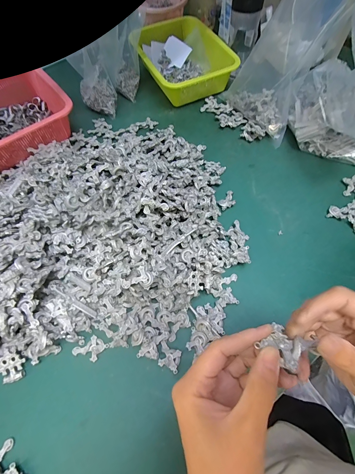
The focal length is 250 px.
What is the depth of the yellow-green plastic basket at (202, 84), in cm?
64.2
